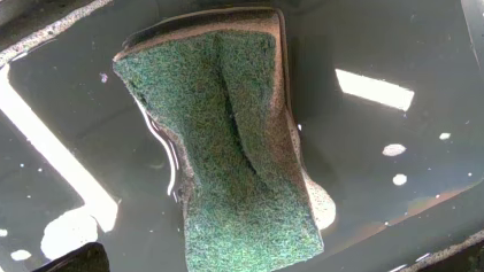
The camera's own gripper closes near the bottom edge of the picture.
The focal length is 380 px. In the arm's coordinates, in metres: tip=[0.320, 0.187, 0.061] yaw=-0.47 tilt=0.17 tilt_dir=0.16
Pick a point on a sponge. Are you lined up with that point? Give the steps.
Sponge: pixel (231, 142)
Where the gripper would land: (274, 201)
Offset right in the image ~ -0.014 m
Offset up in the image ~ 0.020 m
Image right, in the arm's axes = (cos(yaw), sin(yaw)) = (cos(-0.47), sin(-0.47)) = (0.892, -0.453)
Image up, in the arm's axes = (-sin(yaw), cos(yaw)) = (0.453, 0.892)
Move = offset right * image right + offset up * image up = -0.014 * (0.892, -0.453) + 0.020 * (0.453, 0.892) = (-0.003, 0.024) m
New position = tip + move = (0.320, 0.187) + (-0.003, 0.024) = (0.317, 0.211) m
Distance to move = sqrt((-0.003)**2 + 0.024**2) = 0.024 m
Lined up (within 0.02 m)? 0.024 >= 0.02, so no
